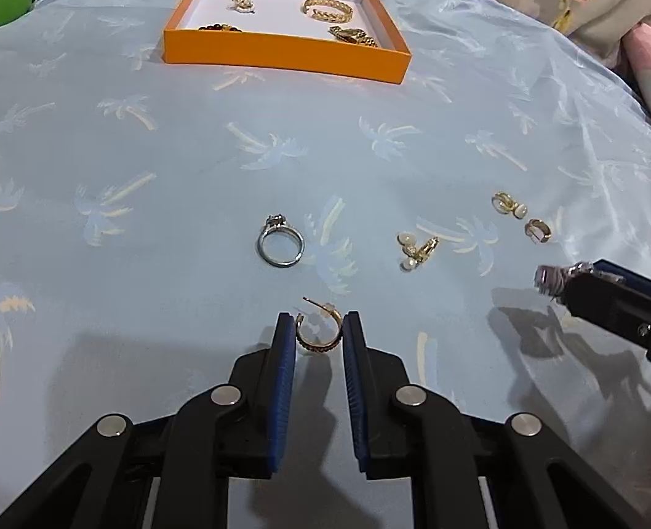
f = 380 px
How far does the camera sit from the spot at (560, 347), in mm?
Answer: 161
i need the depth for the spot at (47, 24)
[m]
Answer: 0.259
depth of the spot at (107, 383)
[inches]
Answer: 4.5
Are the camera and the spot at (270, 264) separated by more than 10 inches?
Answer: no
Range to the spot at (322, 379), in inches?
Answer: 5.3
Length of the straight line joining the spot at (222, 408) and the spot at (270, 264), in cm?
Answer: 9.0
